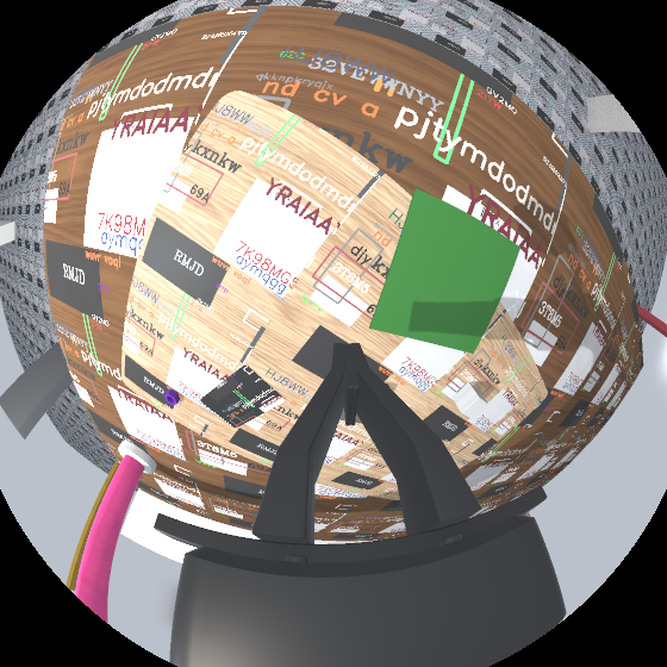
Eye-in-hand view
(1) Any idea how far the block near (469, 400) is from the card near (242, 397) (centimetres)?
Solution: 23.0 cm.
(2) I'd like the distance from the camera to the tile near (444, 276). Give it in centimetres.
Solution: 15.6 cm.
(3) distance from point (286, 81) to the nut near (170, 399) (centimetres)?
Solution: 31.9 cm.
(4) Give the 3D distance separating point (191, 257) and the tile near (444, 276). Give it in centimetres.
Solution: 19.5 cm.
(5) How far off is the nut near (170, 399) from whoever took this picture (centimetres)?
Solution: 21.0 cm.
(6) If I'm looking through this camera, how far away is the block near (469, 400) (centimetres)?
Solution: 19.7 cm.
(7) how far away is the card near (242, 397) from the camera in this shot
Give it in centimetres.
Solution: 21.0 cm.
